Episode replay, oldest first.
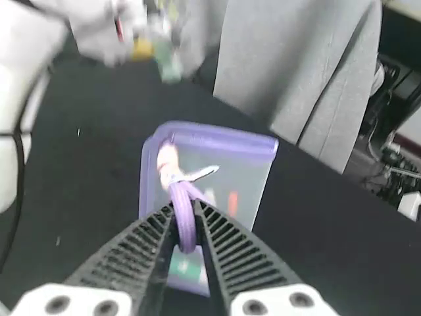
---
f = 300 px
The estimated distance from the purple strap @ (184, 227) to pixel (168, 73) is 226 mm.
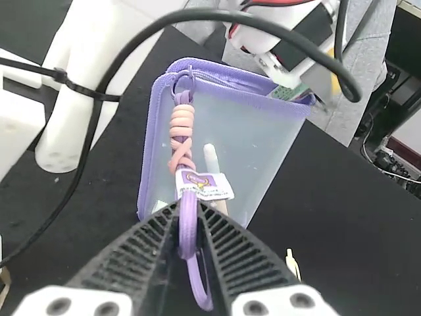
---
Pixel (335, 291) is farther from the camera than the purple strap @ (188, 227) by 242 mm.
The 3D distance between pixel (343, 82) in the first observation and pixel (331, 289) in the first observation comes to 403 mm.
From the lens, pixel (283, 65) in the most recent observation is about 166 mm away.
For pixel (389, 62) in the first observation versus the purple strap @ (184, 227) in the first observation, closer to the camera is the purple strap @ (184, 227) in the first observation.
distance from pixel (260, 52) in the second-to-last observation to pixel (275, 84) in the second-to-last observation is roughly 98 mm
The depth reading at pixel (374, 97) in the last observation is 1657 mm.
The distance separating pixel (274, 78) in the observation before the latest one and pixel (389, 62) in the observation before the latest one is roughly 1234 mm.
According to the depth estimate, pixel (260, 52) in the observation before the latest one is 639 mm from the camera.
